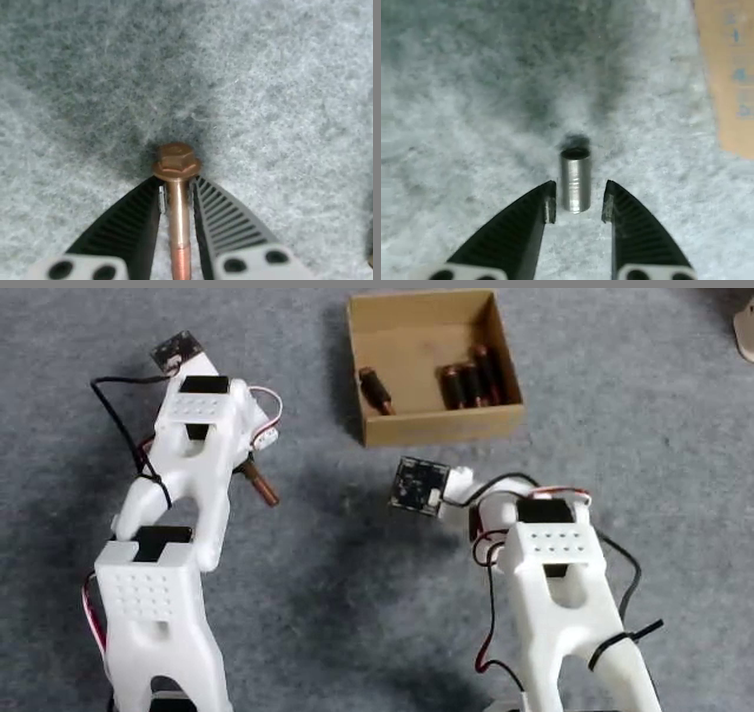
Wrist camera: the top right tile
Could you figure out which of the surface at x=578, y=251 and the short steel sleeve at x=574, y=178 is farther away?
the surface at x=578, y=251

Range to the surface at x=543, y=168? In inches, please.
6.0 in

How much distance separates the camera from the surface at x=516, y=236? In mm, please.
91 mm

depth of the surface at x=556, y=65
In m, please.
0.137 m

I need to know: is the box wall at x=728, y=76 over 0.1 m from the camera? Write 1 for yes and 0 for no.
1

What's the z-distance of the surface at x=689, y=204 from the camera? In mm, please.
200 mm

